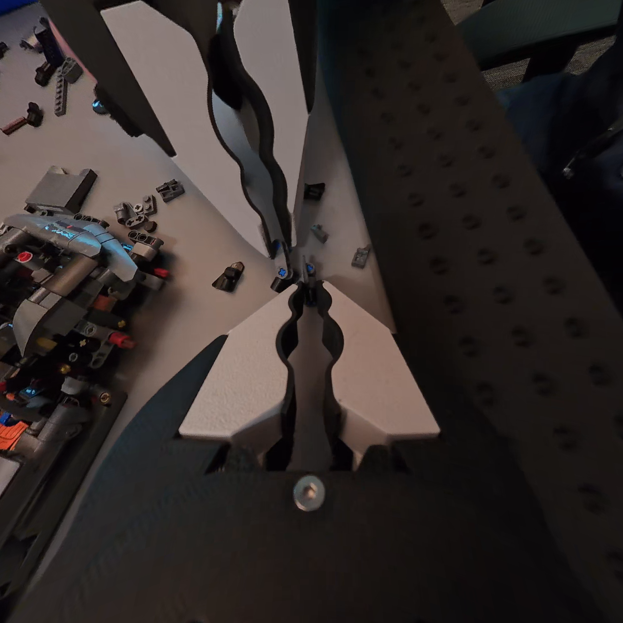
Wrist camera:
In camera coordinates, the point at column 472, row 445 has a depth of 6.1 cm.
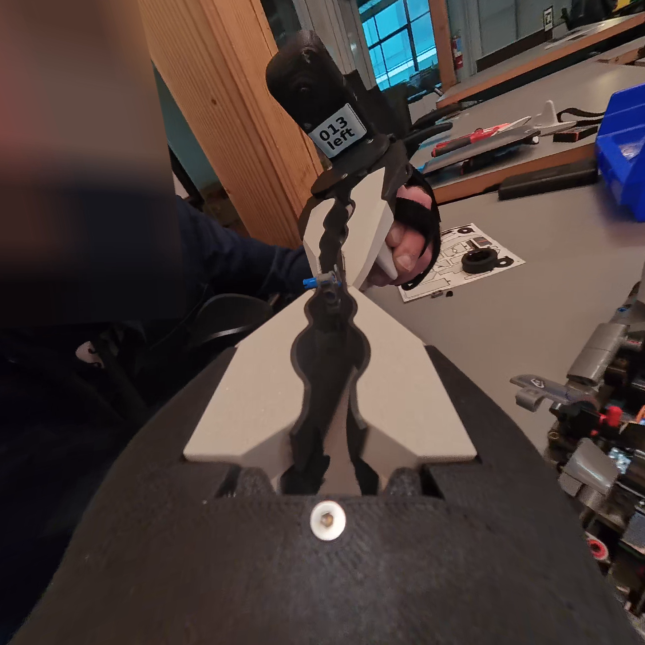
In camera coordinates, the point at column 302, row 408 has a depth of 7.4 cm.
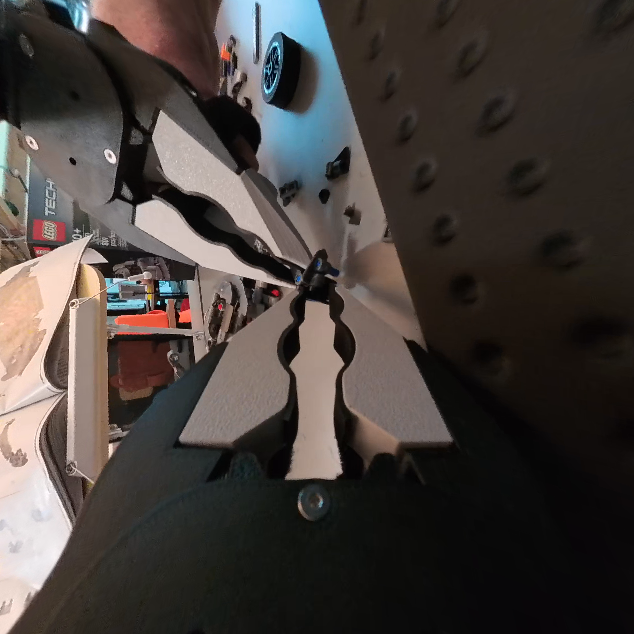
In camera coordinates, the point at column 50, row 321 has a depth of 34.7 cm.
